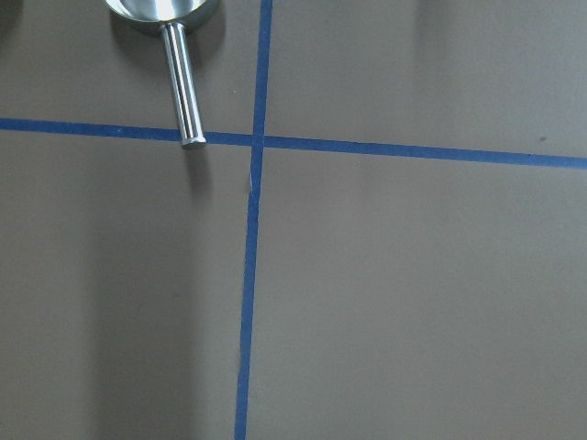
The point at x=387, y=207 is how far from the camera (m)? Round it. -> approximately 0.38 m
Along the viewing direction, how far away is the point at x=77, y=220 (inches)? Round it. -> approximately 14 in
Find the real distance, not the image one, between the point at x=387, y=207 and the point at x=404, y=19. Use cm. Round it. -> approximately 17 cm
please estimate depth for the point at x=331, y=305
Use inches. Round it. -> approximately 15 in
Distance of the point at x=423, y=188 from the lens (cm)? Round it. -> approximately 38 cm
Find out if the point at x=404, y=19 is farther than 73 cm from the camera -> nope
